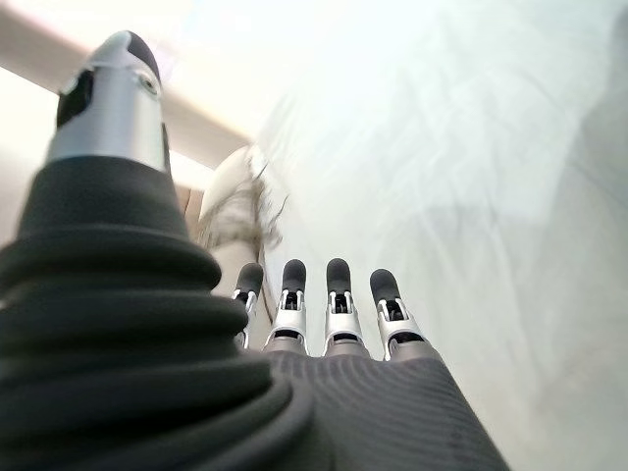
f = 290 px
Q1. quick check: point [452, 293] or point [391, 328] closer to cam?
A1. Point [391, 328]

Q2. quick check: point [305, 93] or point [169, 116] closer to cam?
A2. Point [305, 93]

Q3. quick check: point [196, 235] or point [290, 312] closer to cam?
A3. Point [290, 312]

